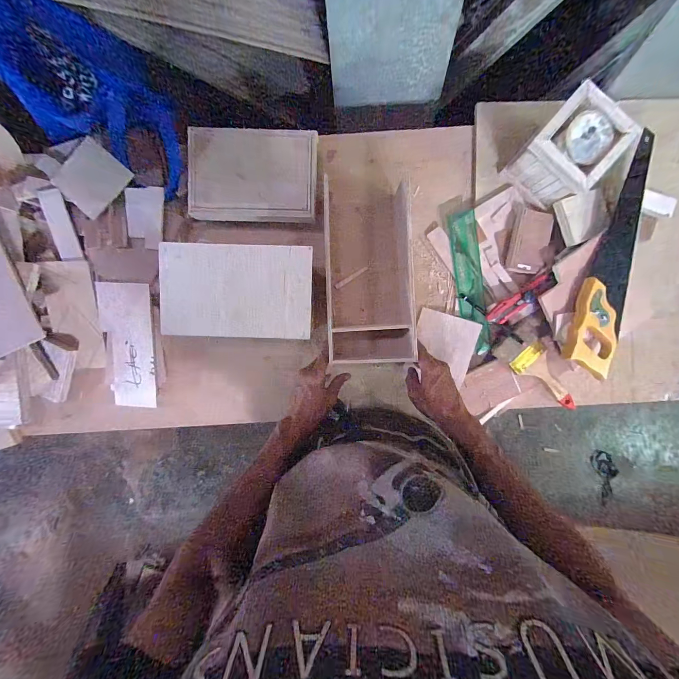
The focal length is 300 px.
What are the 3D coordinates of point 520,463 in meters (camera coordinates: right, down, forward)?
(0.838, 0.573, 1.400)

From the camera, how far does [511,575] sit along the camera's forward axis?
199 millimetres

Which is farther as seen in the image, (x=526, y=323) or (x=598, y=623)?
(x=526, y=323)

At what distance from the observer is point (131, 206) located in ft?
1.746

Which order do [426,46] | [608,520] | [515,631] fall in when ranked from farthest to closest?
[608,520] > [426,46] > [515,631]

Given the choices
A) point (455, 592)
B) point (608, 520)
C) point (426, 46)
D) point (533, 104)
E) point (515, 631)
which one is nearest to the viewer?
point (515, 631)

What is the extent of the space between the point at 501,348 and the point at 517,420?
3.567ft

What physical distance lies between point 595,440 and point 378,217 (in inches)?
64.05

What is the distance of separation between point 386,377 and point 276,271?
29.2 centimetres

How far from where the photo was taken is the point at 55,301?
547mm

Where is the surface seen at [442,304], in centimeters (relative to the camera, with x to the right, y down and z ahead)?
(19.6, -6.6, 57.7)

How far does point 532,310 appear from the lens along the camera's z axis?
0.559 m

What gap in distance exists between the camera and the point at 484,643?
0.549 feet

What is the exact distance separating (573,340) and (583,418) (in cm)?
126.7

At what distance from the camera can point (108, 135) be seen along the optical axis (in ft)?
1.705

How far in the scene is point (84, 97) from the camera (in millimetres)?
488

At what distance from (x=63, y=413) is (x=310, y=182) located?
0.635 metres

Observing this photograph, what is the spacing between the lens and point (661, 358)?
0.581 metres

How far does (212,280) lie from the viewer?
0.452 m

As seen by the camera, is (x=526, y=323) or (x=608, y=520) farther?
(x=608, y=520)

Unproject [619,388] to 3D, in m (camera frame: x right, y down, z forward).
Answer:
(0.543, 0.095, 0.587)

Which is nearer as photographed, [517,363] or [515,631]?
[515,631]

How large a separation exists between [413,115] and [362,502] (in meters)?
0.776
